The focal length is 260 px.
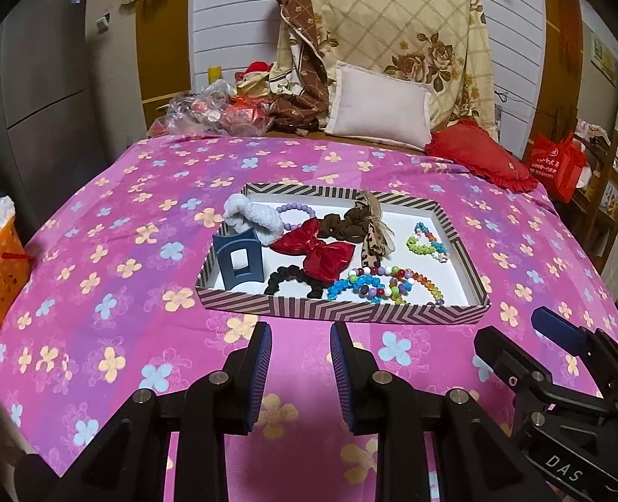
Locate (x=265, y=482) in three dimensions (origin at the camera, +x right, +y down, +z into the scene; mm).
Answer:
(-33, 182, 139)

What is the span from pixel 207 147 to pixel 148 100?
0.855m

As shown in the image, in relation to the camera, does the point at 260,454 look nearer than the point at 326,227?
Yes

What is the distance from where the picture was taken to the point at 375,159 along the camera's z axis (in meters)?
0.596

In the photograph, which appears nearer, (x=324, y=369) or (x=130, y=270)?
(x=324, y=369)

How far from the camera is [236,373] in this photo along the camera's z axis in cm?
7.9

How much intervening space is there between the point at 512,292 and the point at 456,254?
117 millimetres

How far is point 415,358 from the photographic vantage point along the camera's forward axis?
23.0 centimetres

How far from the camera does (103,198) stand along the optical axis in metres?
0.458

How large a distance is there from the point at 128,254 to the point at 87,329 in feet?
0.451

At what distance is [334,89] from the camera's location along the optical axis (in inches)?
35.25

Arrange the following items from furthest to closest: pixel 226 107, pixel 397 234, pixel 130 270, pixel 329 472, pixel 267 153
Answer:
pixel 226 107
pixel 267 153
pixel 397 234
pixel 130 270
pixel 329 472

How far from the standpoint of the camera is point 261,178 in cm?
50.7

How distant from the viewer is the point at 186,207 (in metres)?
0.419

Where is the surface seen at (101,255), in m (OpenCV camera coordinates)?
(-0.337, 0.002, 0.318)

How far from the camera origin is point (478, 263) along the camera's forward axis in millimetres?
345

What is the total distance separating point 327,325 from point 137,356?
20.9cm

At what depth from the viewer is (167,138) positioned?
0.710 m

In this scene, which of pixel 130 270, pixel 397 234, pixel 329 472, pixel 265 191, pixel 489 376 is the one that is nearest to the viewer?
pixel 329 472

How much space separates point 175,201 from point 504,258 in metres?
0.614

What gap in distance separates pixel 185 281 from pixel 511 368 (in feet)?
1.074

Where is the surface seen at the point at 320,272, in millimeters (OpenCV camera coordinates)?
(12, 24, 282)

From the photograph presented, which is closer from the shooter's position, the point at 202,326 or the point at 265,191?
the point at 202,326
